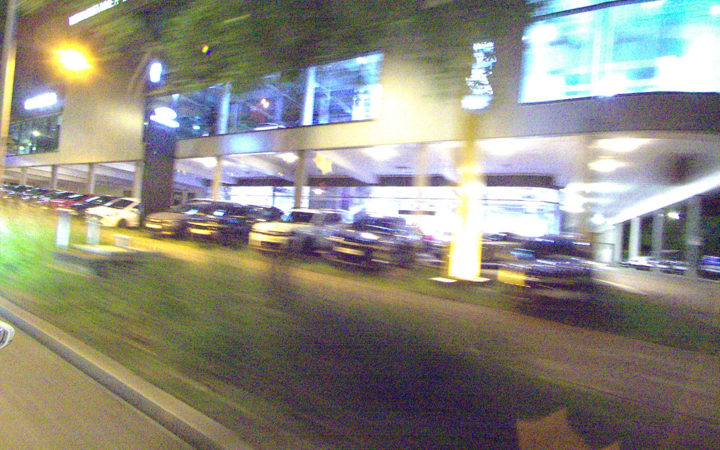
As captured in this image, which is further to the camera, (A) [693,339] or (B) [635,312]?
(B) [635,312]

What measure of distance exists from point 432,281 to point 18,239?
379 inches

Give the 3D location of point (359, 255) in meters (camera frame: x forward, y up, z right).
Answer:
(9.78, -0.51, -0.07)

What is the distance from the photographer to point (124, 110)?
24.6 metres

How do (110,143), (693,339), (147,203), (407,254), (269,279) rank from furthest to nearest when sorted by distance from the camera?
(110,143) → (147,203) → (407,254) → (693,339) → (269,279)

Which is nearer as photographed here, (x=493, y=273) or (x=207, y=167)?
(x=493, y=273)

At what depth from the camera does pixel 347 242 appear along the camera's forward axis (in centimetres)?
997

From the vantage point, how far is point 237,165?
25.5m

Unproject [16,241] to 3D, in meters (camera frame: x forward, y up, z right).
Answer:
(6.82, -0.12, -6.36)

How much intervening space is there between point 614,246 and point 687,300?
1335 inches

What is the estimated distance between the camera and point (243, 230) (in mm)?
13145

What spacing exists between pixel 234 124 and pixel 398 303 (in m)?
4.21

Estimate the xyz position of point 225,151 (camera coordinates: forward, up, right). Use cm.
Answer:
(1956, 424, -719)

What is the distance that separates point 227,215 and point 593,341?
1172 centimetres

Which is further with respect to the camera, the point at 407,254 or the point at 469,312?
the point at 407,254

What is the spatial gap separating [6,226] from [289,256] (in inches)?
276

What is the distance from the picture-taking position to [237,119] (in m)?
5.29

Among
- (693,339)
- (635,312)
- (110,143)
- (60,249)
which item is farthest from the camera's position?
(110,143)

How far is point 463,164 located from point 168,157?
49.2ft

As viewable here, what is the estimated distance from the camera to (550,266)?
7406 millimetres

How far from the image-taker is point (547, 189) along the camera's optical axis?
82.0 feet

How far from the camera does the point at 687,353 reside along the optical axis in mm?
5877

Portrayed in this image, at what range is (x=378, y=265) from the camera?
9823 millimetres
